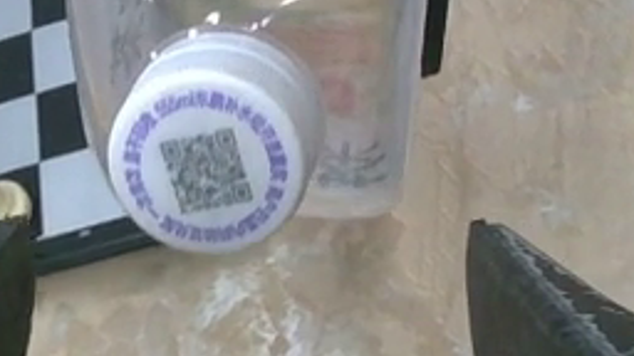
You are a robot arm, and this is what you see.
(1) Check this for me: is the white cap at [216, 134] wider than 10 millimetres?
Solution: yes
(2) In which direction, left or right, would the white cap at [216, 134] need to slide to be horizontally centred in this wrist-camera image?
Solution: right
